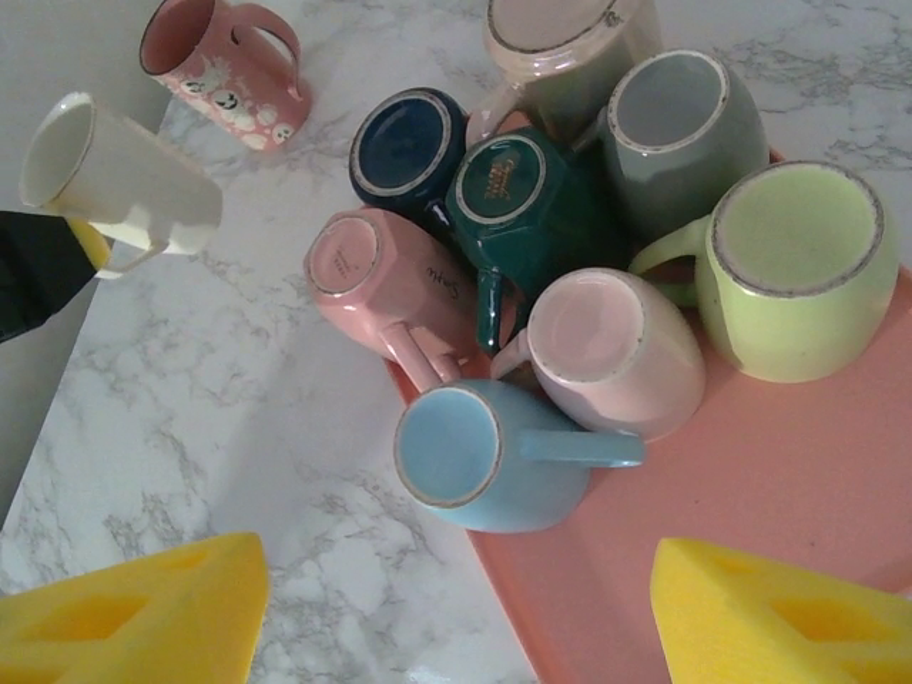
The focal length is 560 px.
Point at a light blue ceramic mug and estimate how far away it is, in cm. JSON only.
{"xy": [489, 456], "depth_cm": 24.5}
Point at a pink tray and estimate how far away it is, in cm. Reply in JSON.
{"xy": [793, 473], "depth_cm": 27.9}
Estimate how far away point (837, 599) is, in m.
0.07
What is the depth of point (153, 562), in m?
0.08
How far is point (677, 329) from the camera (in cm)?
25.3
